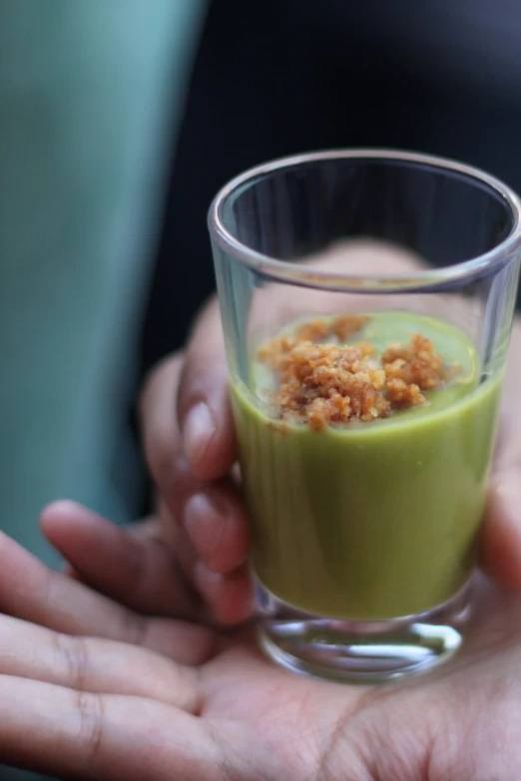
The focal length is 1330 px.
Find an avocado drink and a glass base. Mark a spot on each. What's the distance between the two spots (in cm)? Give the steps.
Avocado drink: pixel (369, 473), depth ≈ 22.8 cm
Glass base: pixel (361, 640), depth ≈ 25.0 cm
Gap across the image ≈ 3.3 cm
Depth gap = 25.0 - 22.8 = 2.2 cm
Distance = √(gap across the image² + depth gap²) = √(3.3² + 2.2²) = 4.0 cm
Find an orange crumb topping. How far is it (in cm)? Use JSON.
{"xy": [348, 374], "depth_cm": 23.0}
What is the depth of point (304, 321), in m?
0.26
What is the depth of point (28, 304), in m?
0.35
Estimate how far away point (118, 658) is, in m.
0.24
